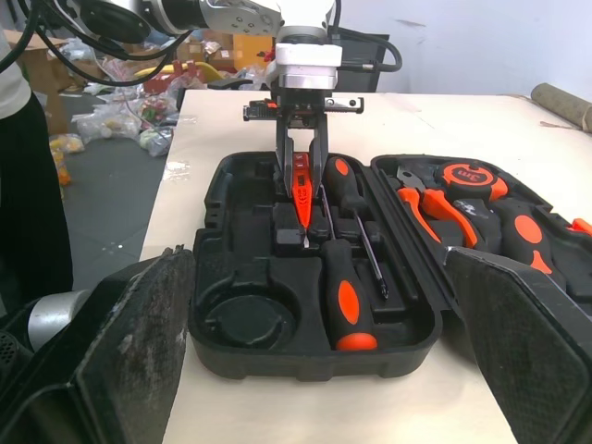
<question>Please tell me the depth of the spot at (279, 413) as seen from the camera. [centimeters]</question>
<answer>Roughly 18.8 centimeters from the viewpoint.</answer>
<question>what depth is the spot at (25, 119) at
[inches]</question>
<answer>Roughly 24.6 inches from the viewpoint.</answer>
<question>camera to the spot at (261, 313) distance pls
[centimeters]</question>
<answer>Depth: 22.1 centimeters.</answer>
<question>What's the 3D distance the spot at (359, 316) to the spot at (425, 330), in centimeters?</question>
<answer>4.1 centimeters or so.</answer>
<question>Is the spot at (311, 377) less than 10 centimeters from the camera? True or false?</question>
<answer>False</answer>
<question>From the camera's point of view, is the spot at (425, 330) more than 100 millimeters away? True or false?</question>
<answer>True</answer>
